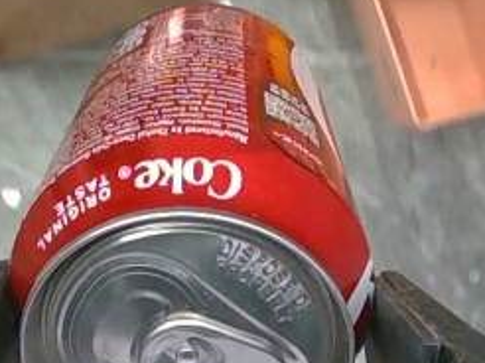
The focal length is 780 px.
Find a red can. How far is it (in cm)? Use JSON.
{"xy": [192, 269], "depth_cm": 11.9}
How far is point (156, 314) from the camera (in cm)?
12.3
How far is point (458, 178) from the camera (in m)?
0.458
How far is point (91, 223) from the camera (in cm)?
11.9
